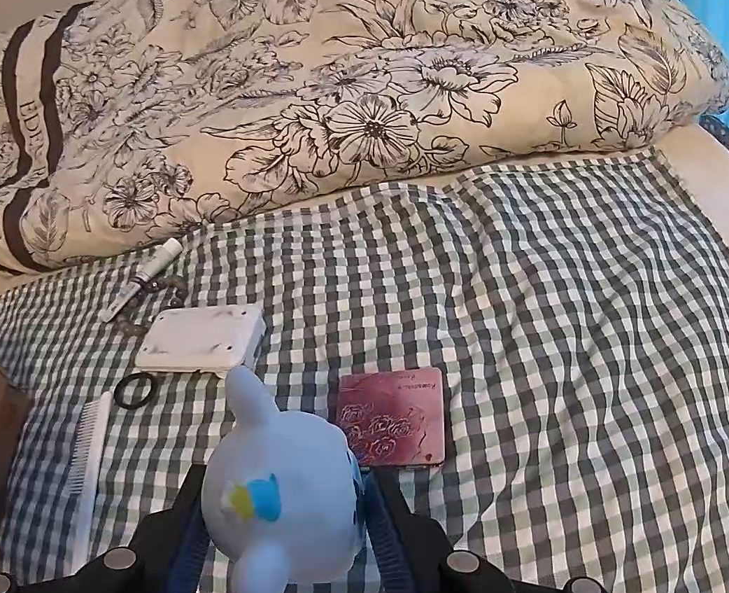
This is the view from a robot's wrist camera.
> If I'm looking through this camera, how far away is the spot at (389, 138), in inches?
16.0 inches
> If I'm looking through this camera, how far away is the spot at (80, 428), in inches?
11.5 inches
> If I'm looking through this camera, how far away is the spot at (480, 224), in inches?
14.2 inches
